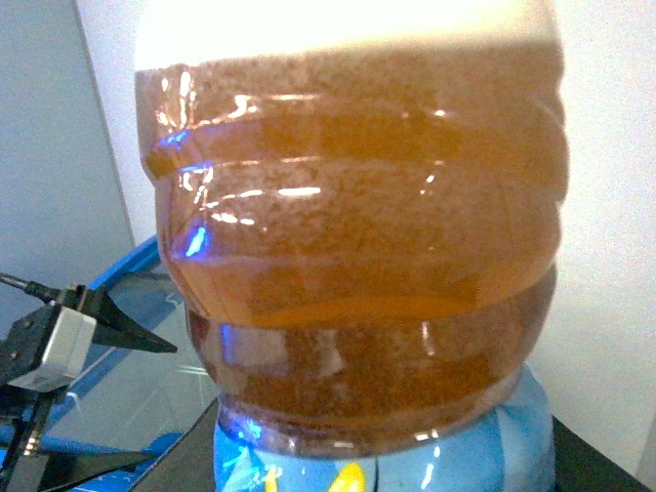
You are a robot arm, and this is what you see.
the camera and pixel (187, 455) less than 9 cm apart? Yes.
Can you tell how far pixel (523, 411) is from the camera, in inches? 3.5 in.
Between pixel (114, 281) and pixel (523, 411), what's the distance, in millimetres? 703 mm.
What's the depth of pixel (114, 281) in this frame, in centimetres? 67.0 cm.
